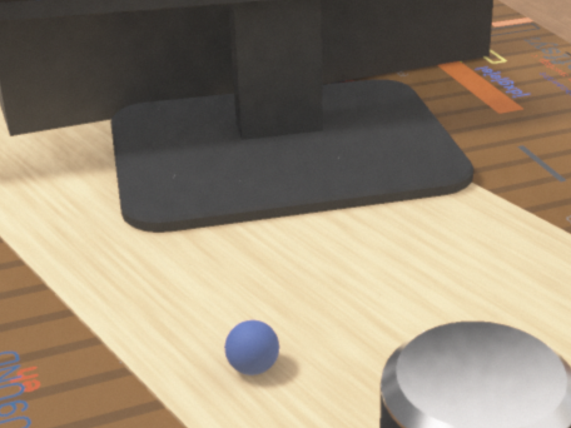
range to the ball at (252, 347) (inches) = 17.7
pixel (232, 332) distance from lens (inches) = 18.0
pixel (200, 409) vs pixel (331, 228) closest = pixel (200, 409)
